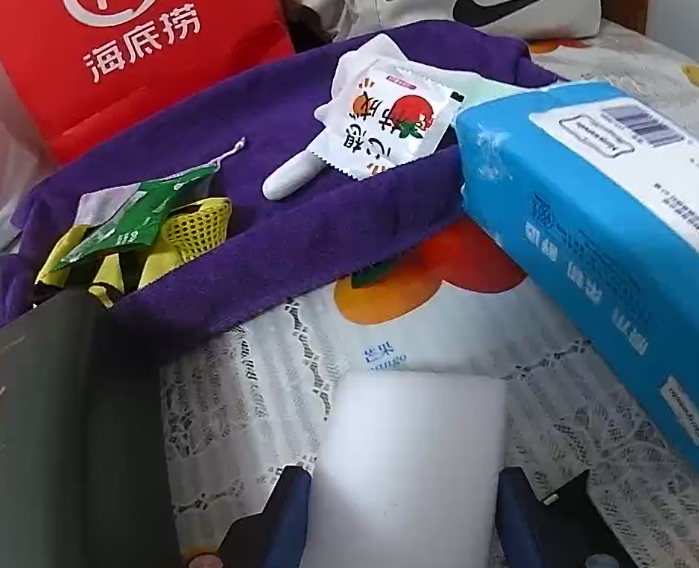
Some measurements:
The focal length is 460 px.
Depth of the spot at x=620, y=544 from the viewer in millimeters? 103
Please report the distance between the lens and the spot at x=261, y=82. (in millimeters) 323
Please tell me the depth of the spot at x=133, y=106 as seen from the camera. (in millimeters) 333
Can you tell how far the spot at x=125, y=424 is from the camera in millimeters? 133
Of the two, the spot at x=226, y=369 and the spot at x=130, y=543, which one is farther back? spot at x=226, y=369
